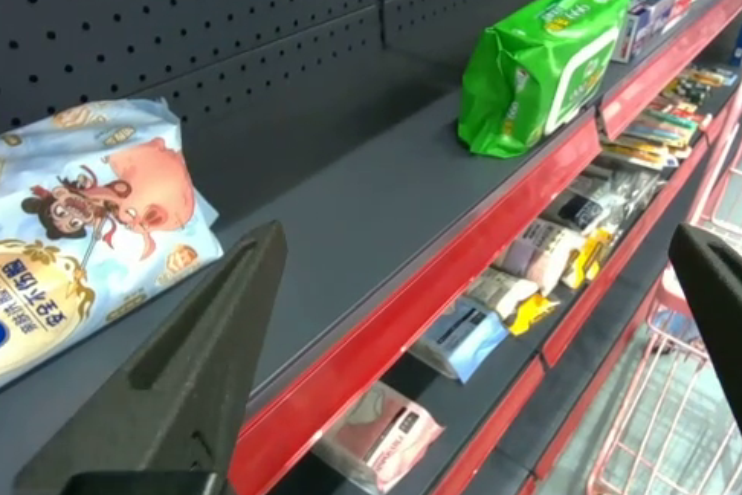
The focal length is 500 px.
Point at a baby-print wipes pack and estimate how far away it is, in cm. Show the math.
Pixel: (55, 239)
Opposite edges: (11, 130), (94, 332)
Size in the image = sqrt((94 - 11)^2 + (332 - 130)^2) = 218 px
True size: about 12.4 cm
Depth = focal length * true size / size in the image = 500 * 12.4 / 218 = 28.4 cm
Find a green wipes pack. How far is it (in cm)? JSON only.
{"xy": [544, 61], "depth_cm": 39.5}
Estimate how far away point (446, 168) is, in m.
0.443
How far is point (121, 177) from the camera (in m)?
0.285
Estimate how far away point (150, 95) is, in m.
0.473
